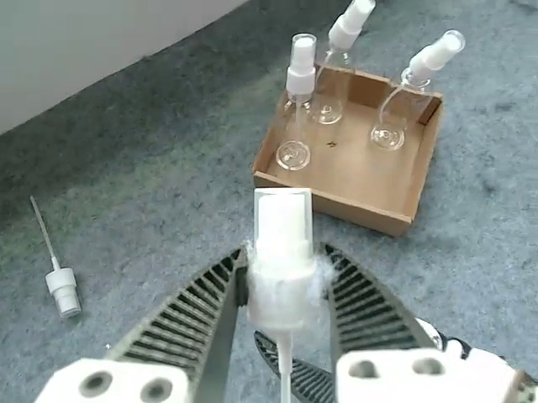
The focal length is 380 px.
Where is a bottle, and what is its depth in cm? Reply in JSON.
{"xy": [400, 109], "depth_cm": 37.9}
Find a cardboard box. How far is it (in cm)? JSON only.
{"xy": [365, 185], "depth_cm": 39.3}
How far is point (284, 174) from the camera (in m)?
0.40
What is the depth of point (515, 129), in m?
0.42
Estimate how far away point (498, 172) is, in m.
0.40
